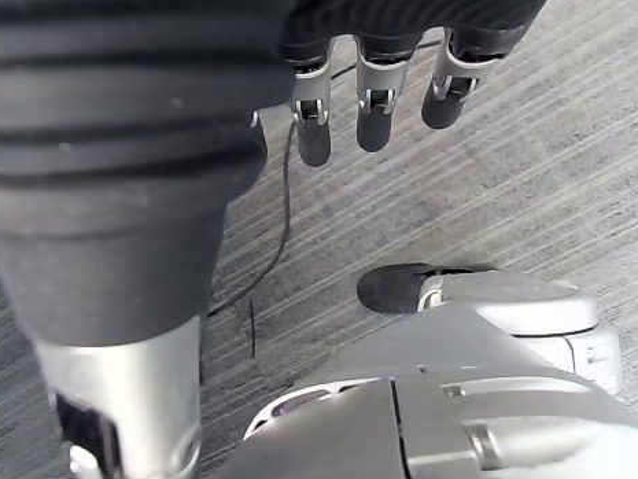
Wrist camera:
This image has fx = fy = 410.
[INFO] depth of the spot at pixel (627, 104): 59.5 cm
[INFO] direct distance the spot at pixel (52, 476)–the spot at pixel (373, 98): 92.5 cm
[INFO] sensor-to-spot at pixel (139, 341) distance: 6.1 cm
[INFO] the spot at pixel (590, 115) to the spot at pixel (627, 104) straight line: 4.4 cm
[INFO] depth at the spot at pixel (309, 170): 70.0 cm
